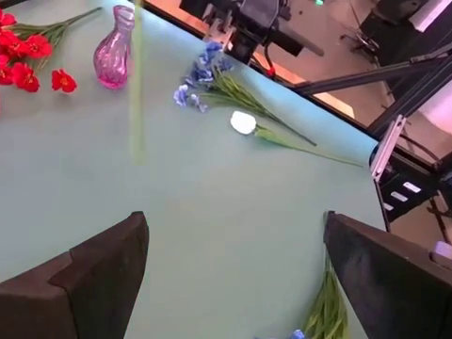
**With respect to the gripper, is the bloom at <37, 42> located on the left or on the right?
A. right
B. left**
B

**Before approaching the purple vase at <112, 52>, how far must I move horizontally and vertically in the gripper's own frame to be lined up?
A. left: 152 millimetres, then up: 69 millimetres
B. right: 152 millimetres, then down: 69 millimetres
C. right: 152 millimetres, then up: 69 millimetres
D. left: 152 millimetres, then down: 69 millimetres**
A

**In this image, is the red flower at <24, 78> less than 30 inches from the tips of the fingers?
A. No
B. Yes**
B

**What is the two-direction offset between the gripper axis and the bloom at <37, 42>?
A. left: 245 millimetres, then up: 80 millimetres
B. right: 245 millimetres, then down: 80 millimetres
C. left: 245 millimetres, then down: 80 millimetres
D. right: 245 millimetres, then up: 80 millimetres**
A

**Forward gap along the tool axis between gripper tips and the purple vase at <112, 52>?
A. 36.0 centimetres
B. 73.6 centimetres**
A

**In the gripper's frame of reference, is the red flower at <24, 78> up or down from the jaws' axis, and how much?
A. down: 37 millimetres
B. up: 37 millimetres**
B

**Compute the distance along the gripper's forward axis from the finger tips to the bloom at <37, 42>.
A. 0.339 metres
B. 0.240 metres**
A

